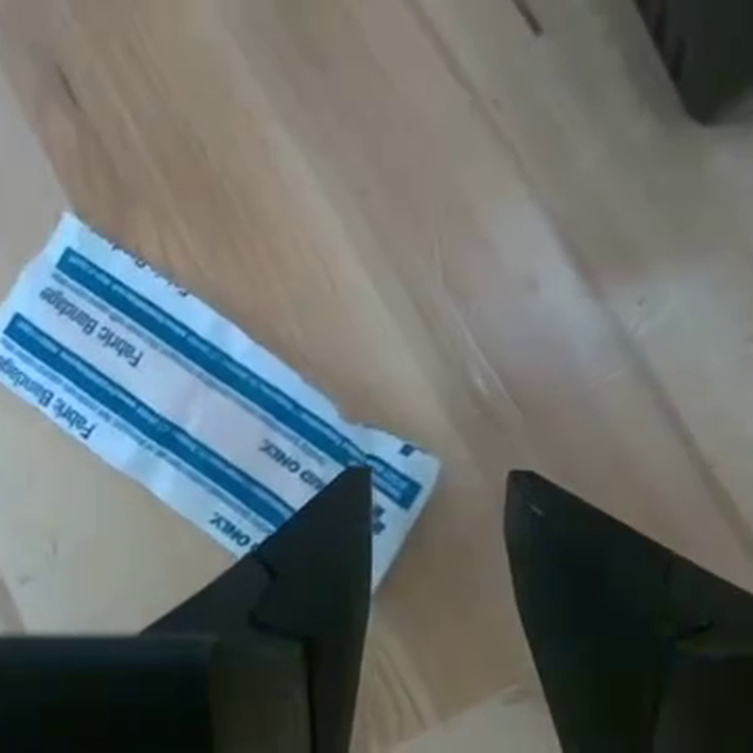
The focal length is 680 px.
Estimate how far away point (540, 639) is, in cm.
9.0
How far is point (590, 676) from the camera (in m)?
0.074
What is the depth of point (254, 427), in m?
0.124
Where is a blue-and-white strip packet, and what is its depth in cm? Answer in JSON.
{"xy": [149, 377], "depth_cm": 12.6}
